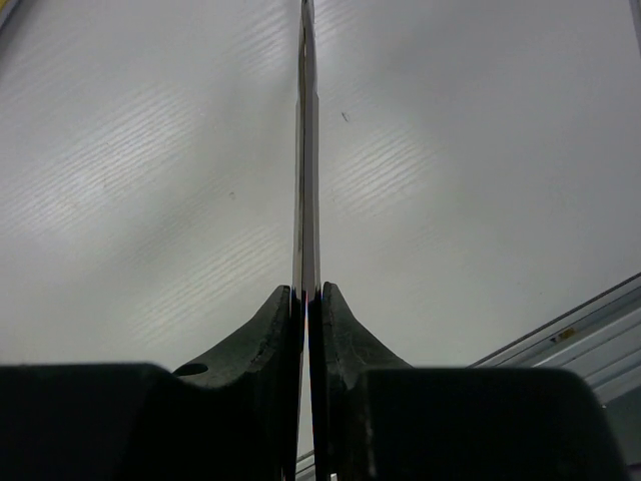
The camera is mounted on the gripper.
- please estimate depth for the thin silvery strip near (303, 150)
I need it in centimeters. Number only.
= 26.0
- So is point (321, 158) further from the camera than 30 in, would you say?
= No.
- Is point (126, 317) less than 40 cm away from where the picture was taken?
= Yes.
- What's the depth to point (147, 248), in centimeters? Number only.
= 27.1
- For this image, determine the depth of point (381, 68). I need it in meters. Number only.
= 0.247
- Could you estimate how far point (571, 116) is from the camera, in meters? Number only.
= 0.274
